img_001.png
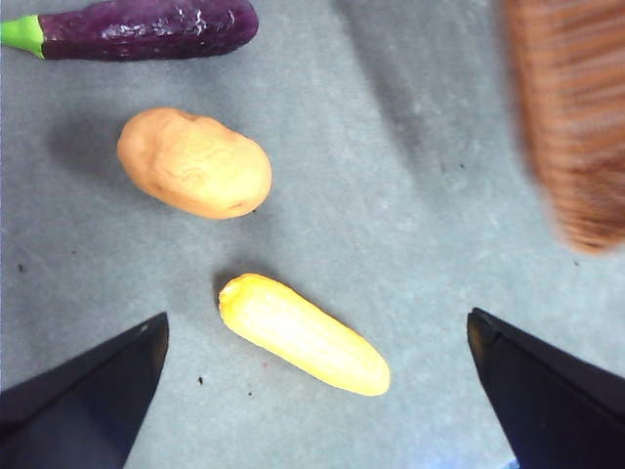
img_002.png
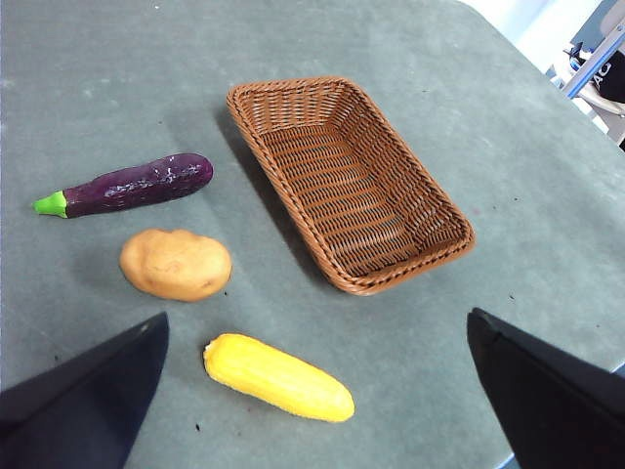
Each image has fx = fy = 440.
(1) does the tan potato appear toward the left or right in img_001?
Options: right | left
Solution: left
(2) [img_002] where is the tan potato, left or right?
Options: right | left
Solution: left
